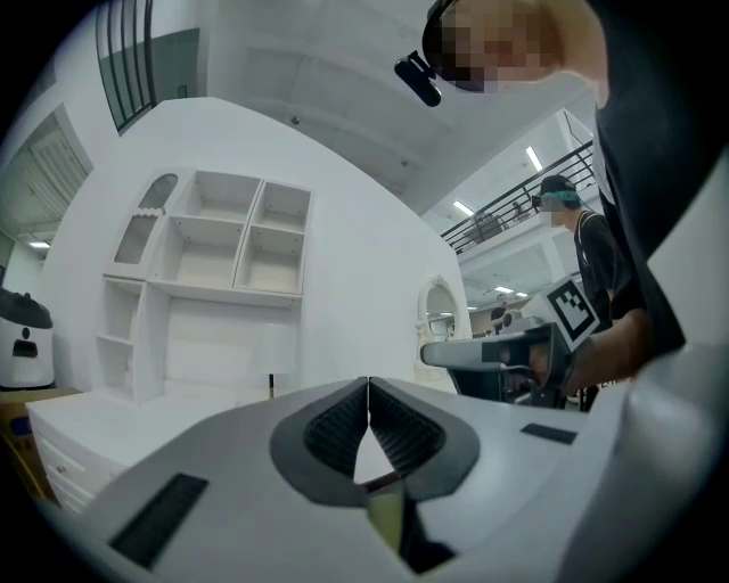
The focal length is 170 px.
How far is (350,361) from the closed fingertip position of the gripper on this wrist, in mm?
910

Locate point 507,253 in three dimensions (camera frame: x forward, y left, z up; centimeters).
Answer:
(283.8, -287.3, 75.1)

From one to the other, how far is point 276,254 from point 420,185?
5.251 metres

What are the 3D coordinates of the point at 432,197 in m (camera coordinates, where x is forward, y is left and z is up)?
(4.412, -1.932, 2.697)

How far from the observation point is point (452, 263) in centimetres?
180.0

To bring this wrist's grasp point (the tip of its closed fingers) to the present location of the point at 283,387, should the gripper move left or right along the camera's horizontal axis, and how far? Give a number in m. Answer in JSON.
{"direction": "left", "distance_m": 0.420}

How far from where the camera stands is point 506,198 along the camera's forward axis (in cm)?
319.0

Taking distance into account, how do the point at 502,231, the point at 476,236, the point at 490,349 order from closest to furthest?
the point at 490,349
the point at 502,231
the point at 476,236

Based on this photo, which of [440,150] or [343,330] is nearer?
[343,330]

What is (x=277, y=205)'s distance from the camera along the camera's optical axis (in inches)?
36.12

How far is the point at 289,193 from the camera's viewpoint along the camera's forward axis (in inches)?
33.18

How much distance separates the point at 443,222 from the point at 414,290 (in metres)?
4.975

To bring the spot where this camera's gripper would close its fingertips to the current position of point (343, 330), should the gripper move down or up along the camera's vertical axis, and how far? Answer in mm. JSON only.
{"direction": "down", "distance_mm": 185}

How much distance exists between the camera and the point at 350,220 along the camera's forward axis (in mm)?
1258

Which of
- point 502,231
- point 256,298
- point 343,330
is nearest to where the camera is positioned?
point 256,298

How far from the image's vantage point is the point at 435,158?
3.969 m

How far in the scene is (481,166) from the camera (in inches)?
123.92

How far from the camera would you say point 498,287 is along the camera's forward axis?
474.0 centimetres

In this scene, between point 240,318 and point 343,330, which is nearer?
point 240,318

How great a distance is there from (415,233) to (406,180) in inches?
175.64

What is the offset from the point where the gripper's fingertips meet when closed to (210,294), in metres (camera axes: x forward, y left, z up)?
(0.474, 0.675, 0.036)

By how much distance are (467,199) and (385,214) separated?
4.404m

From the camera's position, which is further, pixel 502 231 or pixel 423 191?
pixel 423 191

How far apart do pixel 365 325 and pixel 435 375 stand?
66.9 cm

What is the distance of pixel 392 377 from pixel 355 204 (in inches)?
53.31

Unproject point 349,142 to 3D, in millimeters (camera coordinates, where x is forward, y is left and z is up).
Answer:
(3685, 437, 3918)

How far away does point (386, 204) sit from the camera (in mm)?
1549
